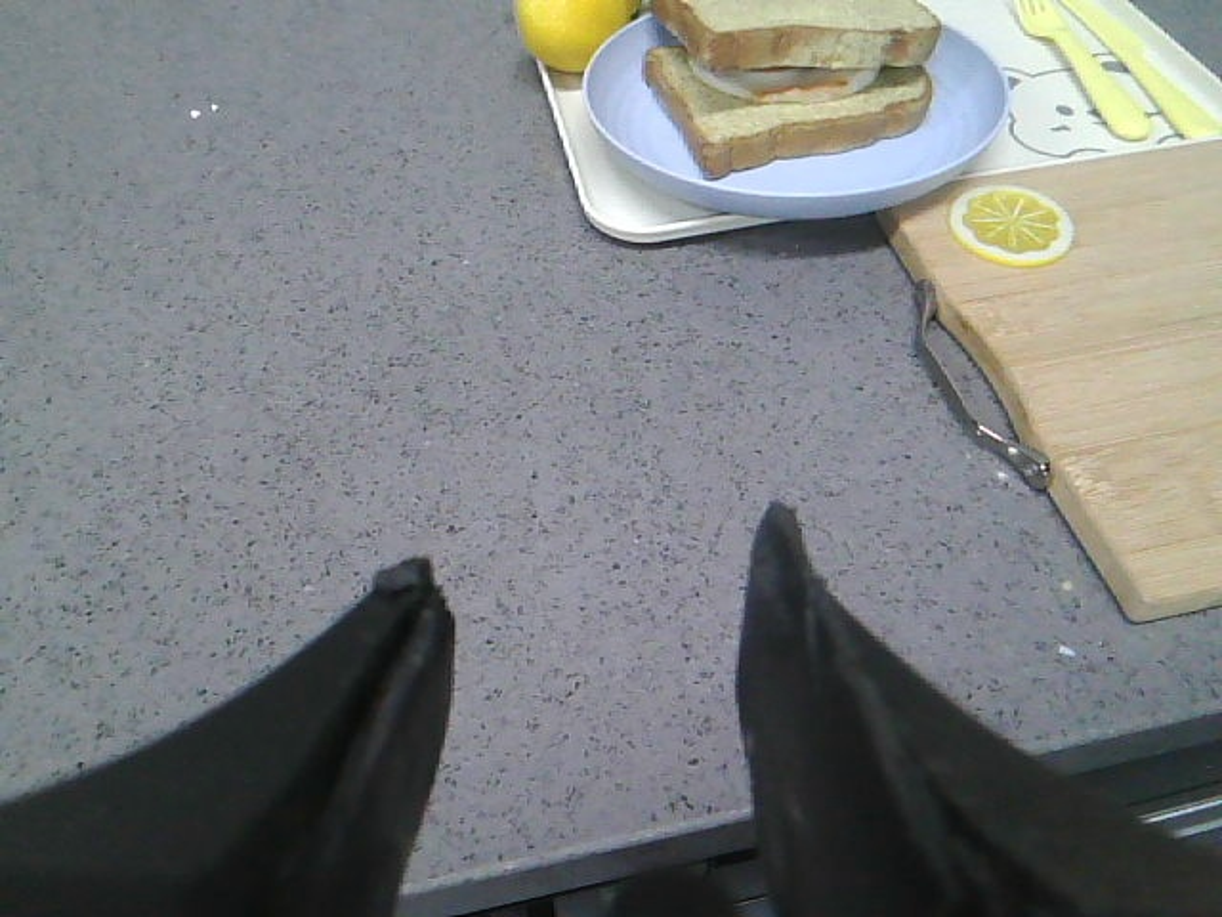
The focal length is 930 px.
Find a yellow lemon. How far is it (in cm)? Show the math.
Position in the image: (1012, 224)
Opposite edges: (949, 226), (1072, 226)
Apparent size = 1072 − 949 = 123 px
Actual size ≈ 5.7 cm
Distance from the camera = focal length × actual size / apparent size = 930 × 5.7 / 123 = 43.1 cm
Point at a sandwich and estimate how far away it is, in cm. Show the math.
Position in the image: (766, 81)
Opposite edges: (653, 89), (932, 89)
Apparent size = 932 − 653 = 279 px
Actual size ≈ 15.0 cm
Distance from the camera = focal length × actual size / apparent size = 930 × 15.0 / 279 = 50.0 cm
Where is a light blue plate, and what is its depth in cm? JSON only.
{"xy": [892, 163], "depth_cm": 49.7}
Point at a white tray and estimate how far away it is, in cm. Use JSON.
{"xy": [621, 205], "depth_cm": 50.0}
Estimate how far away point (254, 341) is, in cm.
44.4
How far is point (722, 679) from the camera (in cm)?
33.2
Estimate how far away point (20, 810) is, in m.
0.064
